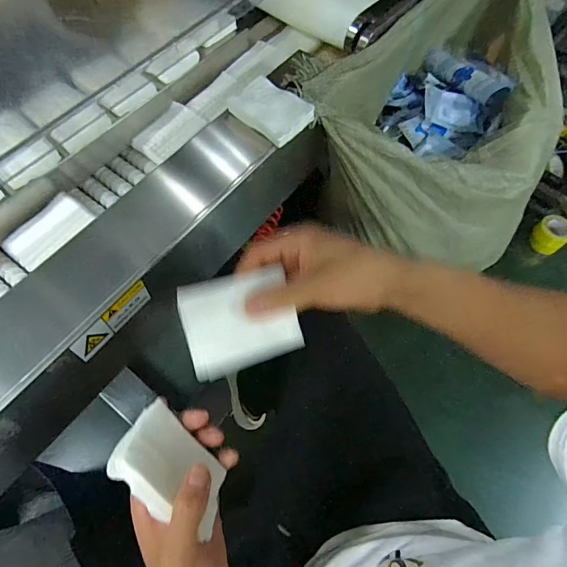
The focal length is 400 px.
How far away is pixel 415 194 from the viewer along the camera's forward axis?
2.447 ft

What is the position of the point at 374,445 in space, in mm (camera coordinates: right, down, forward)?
(141, 256, 653)

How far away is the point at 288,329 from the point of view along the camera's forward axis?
0.370 m

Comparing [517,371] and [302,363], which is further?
[302,363]

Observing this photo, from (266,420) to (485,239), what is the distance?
2.048 feet

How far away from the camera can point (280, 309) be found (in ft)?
1.210

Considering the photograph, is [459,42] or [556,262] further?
[556,262]

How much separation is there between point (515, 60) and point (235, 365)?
90.2cm

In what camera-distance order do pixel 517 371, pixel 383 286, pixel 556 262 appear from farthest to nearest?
pixel 556 262, pixel 517 371, pixel 383 286

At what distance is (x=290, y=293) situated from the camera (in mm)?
371

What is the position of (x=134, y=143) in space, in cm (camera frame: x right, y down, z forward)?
(-22.3, -20.8, 58.3)

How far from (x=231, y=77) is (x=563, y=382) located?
595 mm

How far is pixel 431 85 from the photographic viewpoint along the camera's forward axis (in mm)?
913

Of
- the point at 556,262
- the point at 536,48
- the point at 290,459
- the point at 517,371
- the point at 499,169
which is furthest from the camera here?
the point at 556,262

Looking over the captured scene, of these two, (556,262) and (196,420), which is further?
(556,262)

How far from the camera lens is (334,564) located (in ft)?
1.478

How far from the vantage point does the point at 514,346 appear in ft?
1.300

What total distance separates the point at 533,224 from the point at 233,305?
1.584 meters

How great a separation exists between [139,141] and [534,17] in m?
0.852

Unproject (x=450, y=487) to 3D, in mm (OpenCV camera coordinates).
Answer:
(237, 294, 604)

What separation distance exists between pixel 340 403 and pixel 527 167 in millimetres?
564

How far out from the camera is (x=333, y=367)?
69.0 cm

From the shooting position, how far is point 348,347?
69.0 centimetres
